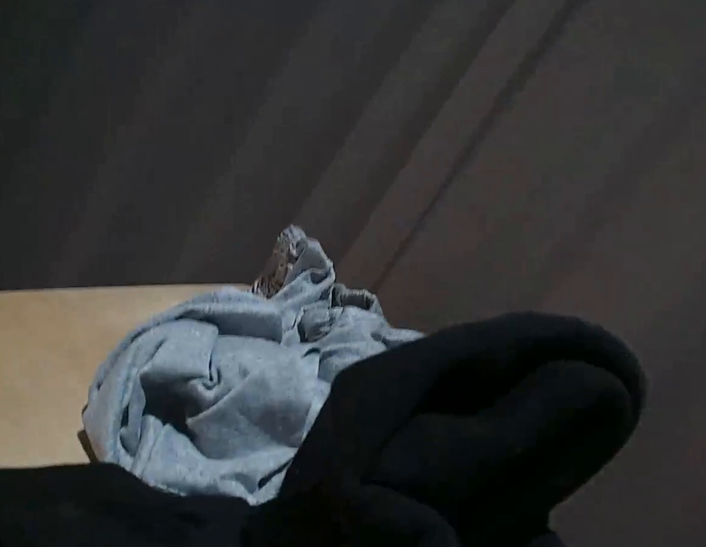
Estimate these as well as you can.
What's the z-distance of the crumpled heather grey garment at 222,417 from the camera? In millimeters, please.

180 mm

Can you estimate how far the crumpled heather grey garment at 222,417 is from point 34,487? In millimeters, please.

63 mm

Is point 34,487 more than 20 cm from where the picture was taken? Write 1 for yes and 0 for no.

0

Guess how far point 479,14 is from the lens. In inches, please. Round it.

34 in

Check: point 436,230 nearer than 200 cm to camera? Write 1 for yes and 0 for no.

1

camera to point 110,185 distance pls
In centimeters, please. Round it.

114 cm

